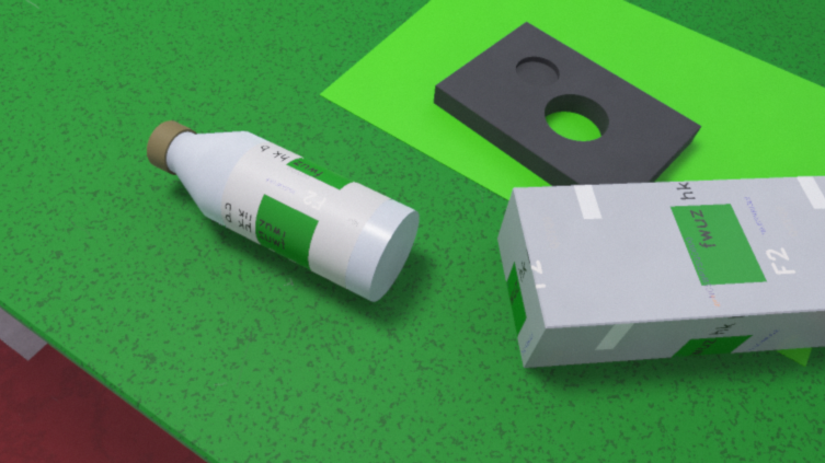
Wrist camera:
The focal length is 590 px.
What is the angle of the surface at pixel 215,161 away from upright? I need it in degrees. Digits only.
68
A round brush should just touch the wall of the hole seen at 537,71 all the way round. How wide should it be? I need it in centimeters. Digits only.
3.2
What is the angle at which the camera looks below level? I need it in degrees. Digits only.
55
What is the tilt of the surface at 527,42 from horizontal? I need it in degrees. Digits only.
0
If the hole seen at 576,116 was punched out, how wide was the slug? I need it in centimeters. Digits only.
4.5
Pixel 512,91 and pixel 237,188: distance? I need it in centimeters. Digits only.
20.9
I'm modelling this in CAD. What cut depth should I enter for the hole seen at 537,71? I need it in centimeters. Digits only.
0.5
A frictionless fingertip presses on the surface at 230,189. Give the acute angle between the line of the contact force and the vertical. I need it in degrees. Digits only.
44
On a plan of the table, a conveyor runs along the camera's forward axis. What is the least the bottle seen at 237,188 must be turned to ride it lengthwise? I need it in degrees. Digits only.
66
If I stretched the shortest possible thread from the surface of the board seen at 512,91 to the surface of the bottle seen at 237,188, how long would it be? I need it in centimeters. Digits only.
10.2
